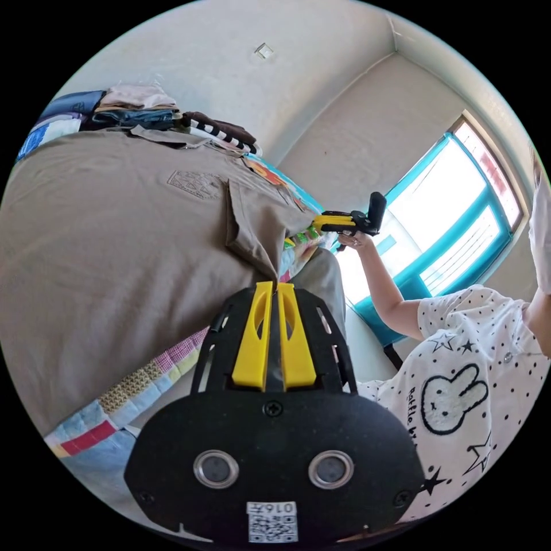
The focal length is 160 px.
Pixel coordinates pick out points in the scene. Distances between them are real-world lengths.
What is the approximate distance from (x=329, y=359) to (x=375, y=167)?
1.980 meters

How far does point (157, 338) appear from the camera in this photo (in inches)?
3.87

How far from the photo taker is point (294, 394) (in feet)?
0.163

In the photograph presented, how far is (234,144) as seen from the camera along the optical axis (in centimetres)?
60.1

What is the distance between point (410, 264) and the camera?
59.98 inches

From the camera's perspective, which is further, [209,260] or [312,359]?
[209,260]

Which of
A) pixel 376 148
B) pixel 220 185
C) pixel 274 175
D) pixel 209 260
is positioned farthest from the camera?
pixel 376 148

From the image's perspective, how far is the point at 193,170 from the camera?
0.916ft

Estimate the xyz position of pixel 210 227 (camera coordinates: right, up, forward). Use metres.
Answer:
(-0.094, 0.074, 0.205)

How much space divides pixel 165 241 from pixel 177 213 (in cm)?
6.0

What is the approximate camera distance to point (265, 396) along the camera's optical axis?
0.161ft

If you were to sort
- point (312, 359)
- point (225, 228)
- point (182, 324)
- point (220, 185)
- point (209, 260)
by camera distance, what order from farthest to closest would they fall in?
point (220, 185) → point (225, 228) → point (209, 260) → point (182, 324) → point (312, 359)

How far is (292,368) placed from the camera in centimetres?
6.5

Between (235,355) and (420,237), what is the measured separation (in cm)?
241.4

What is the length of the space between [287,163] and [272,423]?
7.186ft

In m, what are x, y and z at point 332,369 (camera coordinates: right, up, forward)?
(0.024, -0.039, 0.063)

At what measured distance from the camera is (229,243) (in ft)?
0.662

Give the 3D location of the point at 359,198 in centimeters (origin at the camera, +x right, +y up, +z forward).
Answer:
(86.6, 88.3, 147.2)

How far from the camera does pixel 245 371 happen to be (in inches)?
2.50

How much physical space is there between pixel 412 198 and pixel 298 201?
1.865 metres

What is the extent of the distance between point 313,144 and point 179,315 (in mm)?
2119

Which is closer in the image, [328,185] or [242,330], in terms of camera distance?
[242,330]

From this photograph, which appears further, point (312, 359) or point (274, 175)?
point (274, 175)
